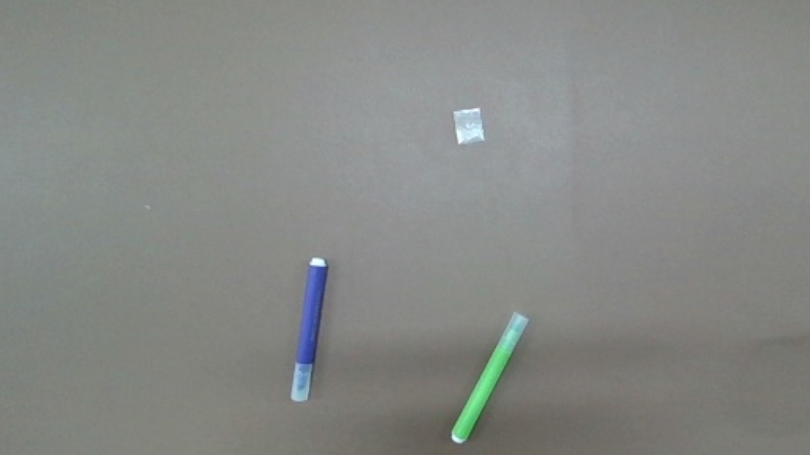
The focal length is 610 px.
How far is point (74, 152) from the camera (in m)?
0.54
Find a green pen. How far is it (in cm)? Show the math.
Position in the image: (514, 331)
Opposite edges: (456, 441), (521, 315)
Apparent size = √((521 − 456)² + (441 − 315)²) = 142 px
Real size ≈ 13.1 cm
Distance = focal length × real size / apparent size = 610 × 13.1 / 142 = 56.3 cm
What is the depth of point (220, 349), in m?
0.56
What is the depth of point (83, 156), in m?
0.54
